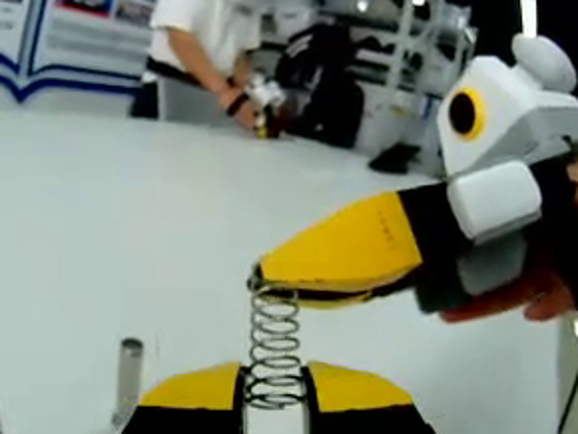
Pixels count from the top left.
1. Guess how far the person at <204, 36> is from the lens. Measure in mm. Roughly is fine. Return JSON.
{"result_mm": 1375}
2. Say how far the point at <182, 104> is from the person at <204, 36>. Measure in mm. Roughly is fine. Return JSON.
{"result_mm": 257}
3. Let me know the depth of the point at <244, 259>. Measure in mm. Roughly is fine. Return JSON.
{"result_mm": 461}
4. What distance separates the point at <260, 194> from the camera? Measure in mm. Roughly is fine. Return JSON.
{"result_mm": 752}
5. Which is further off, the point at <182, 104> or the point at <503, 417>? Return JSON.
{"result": "point at <182, 104>"}
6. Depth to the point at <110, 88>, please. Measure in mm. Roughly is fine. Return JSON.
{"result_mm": 2333}
